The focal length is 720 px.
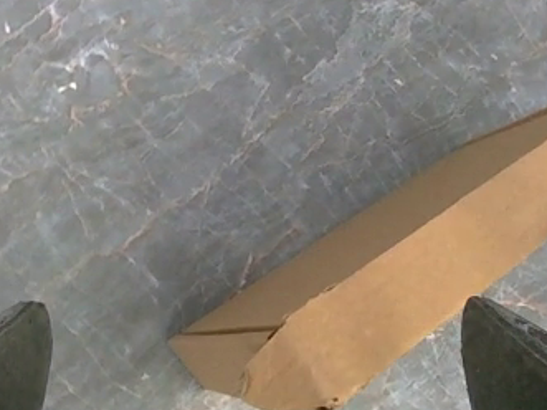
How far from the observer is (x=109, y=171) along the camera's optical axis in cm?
35.7

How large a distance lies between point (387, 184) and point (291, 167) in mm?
57

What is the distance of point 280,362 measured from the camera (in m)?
0.218

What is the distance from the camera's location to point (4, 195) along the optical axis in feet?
1.106

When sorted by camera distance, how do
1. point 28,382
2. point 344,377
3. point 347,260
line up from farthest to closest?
point 347,260, point 344,377, point 28,382

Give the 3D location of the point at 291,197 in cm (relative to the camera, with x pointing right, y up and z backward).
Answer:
(1.0, 0.4, -38.4)

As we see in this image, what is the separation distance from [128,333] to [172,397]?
0.037 metres

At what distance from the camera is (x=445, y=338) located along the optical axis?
0.389 m

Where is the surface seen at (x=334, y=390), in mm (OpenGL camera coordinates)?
(18, -56, -215)

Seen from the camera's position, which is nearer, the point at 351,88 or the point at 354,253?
the point at 354,253

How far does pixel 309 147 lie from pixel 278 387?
19.9 cm

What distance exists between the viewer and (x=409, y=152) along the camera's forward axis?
0.414 metres

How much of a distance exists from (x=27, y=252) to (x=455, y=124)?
25.3cm

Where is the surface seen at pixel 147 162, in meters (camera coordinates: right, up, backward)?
(-0.064, 0.021, -0.364)

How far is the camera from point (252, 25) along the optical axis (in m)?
0.404

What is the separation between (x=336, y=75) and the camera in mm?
413

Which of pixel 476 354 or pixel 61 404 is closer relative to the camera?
pixel 476 354

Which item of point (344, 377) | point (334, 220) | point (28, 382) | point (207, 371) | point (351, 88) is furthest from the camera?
point (351, 88)

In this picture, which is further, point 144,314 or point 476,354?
point 144,314

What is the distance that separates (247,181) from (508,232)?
0.158 m

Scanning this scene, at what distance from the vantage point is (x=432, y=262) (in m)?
0.242

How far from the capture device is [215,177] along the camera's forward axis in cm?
37.3

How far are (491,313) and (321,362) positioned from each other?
0.093 m
